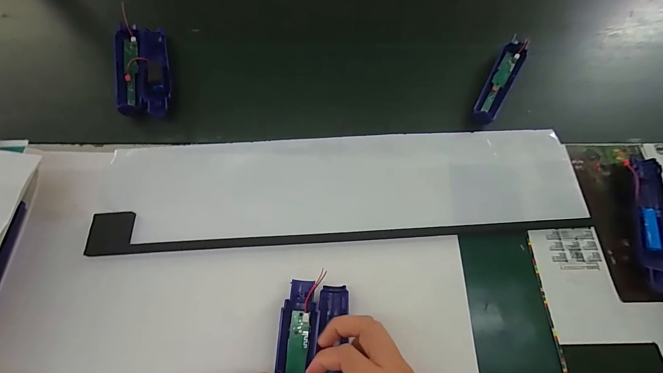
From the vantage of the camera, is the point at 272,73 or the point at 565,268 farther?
the point at 272,73

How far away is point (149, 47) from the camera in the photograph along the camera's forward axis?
0.474 meters

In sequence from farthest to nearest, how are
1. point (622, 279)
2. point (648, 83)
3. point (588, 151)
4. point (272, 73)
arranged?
1. point (648, 83)
2. point (272, 73)
3. point (588, 151)
4. point (622, 279)

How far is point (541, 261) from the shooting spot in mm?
354

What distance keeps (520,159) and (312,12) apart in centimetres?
41.4

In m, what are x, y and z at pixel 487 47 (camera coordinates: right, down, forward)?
(0.255, -0.228, 0.498)

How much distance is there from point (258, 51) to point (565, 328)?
56.7 cm

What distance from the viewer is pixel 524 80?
3.037 ft

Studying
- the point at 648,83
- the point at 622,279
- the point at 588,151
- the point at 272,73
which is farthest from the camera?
the point at 648,83

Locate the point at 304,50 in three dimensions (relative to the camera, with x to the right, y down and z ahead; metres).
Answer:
(-0.048, -0.244, 0.546)

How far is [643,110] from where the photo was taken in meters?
0.774

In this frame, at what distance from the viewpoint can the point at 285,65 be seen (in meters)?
0.542

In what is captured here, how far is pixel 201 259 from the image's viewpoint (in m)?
0.384

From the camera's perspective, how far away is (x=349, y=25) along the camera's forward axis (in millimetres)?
550

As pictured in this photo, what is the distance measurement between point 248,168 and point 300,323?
206mm

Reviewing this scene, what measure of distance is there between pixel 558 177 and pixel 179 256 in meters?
0.494

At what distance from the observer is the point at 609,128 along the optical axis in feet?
2.705

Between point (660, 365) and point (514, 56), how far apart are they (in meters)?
0.425

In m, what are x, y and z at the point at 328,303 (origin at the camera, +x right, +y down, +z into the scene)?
(-0.004, 0.125, 0.326)

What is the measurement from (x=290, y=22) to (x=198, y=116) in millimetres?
229

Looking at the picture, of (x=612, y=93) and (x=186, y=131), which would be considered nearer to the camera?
(x=186, y=131)

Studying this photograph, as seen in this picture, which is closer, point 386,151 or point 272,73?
point 386,151

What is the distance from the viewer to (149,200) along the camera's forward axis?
0.381 meters
